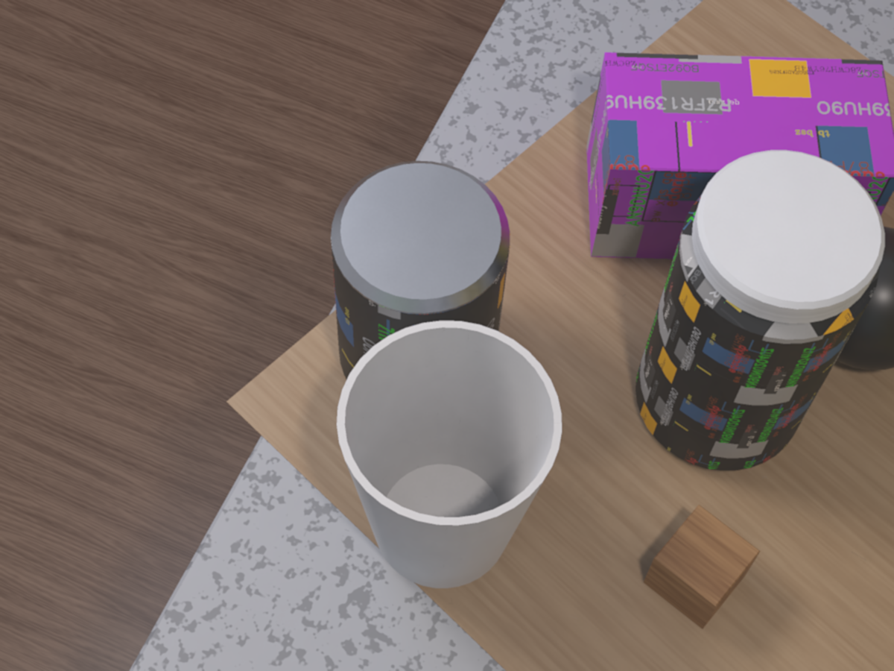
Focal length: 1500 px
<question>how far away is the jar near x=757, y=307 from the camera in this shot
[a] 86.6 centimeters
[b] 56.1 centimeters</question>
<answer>b</answer>
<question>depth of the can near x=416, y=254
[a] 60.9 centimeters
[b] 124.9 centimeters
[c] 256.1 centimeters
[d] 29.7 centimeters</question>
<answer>a</answer>
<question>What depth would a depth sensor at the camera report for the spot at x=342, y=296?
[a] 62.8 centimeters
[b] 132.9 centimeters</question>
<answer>a</answer>
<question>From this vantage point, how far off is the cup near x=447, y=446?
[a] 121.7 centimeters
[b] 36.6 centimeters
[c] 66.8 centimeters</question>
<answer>c</answer>
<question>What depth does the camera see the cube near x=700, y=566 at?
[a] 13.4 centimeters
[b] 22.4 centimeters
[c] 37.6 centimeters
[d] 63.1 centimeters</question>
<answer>d</answer>
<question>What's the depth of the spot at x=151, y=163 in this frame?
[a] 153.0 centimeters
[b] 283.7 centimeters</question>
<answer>a</answer>
